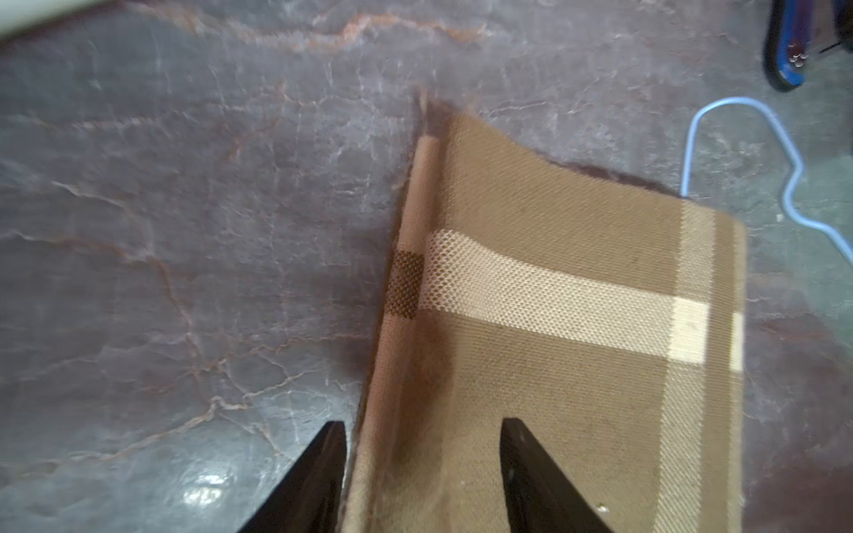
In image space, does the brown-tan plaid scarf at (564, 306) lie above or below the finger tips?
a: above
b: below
a
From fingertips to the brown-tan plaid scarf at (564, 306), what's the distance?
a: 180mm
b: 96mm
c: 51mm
b
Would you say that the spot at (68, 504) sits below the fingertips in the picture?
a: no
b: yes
b
